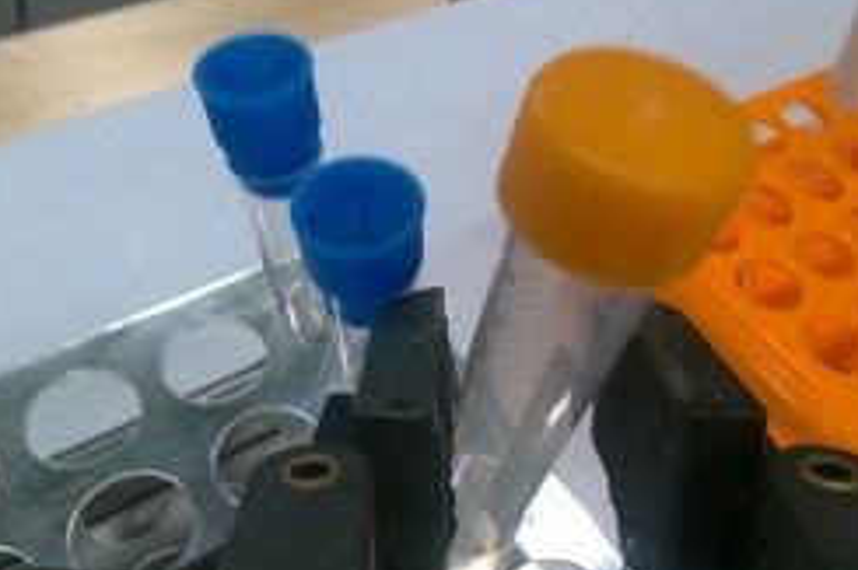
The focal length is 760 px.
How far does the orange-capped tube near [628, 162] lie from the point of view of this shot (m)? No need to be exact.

0.06 meters

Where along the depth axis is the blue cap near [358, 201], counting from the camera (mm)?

83 millimeters

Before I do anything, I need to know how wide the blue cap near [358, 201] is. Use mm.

12 millimeters

